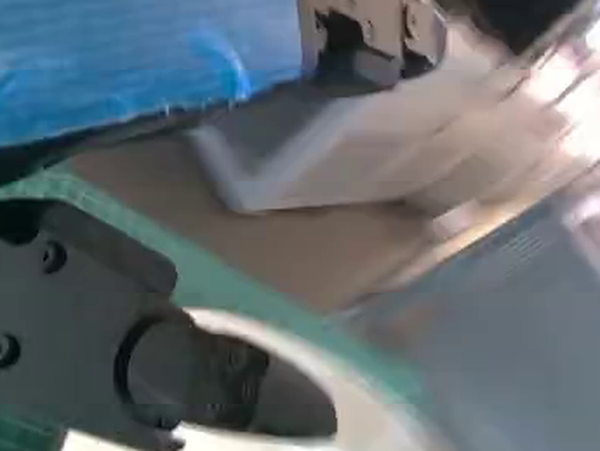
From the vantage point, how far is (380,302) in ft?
4.123

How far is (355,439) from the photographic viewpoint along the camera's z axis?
367 mm

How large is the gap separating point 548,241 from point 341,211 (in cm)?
188.5

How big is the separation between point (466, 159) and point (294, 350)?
312.9cm

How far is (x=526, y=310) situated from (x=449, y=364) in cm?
17.1

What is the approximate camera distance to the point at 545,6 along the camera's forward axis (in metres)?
2.145

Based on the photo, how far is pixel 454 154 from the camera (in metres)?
3.097

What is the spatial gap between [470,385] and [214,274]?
85.2cm

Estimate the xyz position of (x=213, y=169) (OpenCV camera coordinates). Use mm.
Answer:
(-277, -177, 2205)

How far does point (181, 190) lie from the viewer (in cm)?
206.4

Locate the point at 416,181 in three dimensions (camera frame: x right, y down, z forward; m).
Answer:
(0.550, -0.203, 3.203)

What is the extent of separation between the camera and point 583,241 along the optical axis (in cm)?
103.8

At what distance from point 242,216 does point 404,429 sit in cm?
190.0

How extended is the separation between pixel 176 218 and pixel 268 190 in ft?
1.030

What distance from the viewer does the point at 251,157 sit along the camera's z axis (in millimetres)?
2122

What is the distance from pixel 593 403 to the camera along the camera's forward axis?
3.473ft

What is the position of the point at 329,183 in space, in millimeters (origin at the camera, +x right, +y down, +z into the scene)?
(107, -147, 2428)

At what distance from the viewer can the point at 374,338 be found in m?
1.258
